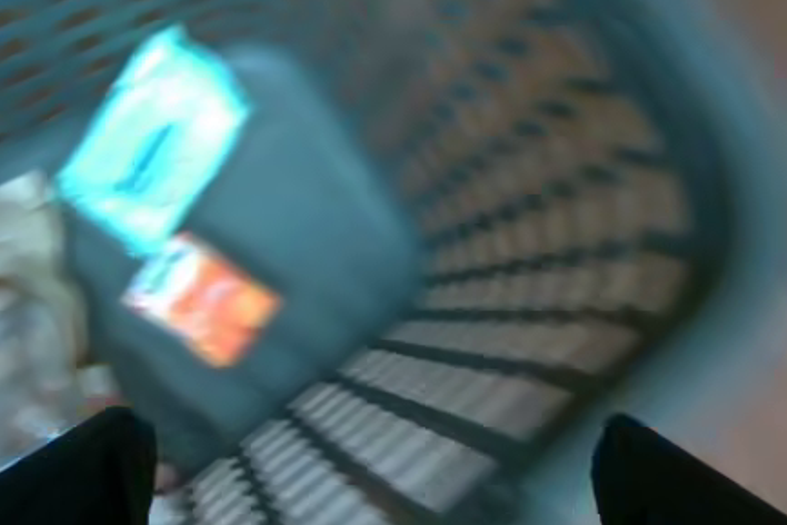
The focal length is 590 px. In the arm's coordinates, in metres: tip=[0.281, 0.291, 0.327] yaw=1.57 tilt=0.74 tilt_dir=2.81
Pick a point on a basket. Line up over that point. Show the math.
Basket: pixel (584, 249)
Spot straight below the gripper: (230, 389)
Error right in the picture ≈ 0.140 m
Error up in the picture ≈ 0.066 m
Picture right, in the arm's axes = (cos(yaw), sin(yaw)) = (cos(1.57), sin(1.57)) = (0.001, 1.000)
Picture up, in the arm's axes = (-sin(yaw), cos(yaw)) = (-1.000, 0.001)
Move = error right * picture right + error up * picture up = 0.140 * (0.001, 1.000) + 0.066 * (-1.000, 0.001) = (-0.066, 0.140) m
Target = tip + move = (0.281, 0.291) + (-0.066, 0.140) = (0.215, 0.431) m
Length of the move = sqrt((-0.066)^2 + 0.140^2) = 0.155 m
Lined up before moving (within 0.02 m)? 0.155 >= 0.02, so no
